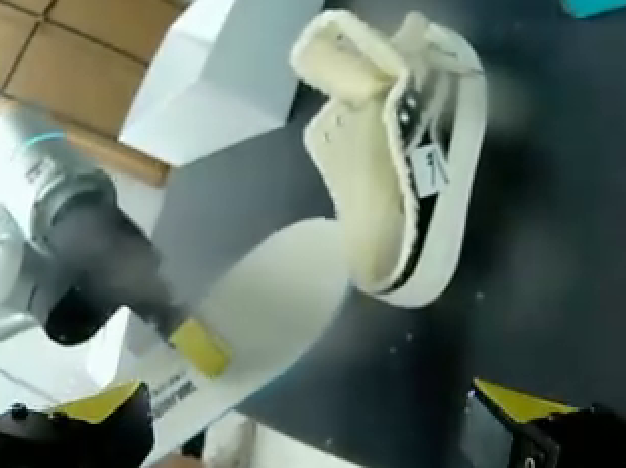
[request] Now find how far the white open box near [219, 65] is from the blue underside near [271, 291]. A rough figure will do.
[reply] My estimate is 34 centimeters.
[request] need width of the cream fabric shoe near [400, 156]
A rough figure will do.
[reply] About 13 centimeters, judging by the image.
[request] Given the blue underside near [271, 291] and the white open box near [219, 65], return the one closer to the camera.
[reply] Looks like the blue underside.
